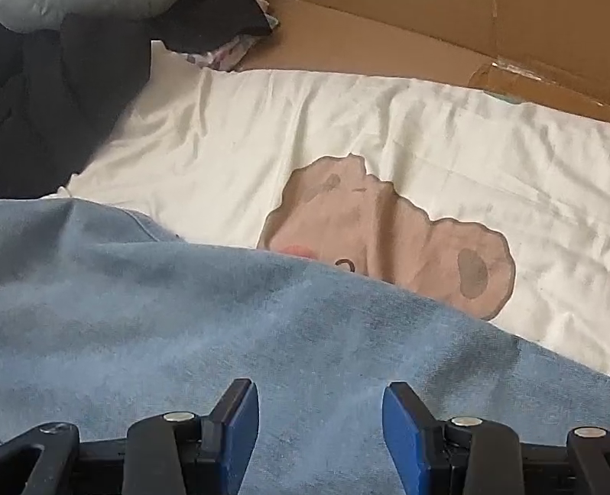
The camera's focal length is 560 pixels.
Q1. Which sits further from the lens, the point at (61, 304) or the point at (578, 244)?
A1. It's the point at (61, 304).

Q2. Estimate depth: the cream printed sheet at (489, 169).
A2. It's about 418 mm away.

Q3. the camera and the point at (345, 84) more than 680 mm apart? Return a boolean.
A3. False

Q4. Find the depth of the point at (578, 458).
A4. 77 mm.

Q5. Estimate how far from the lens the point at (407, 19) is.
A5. Looks like 571 mm.

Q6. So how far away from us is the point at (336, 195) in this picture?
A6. 444 mm from the camera.

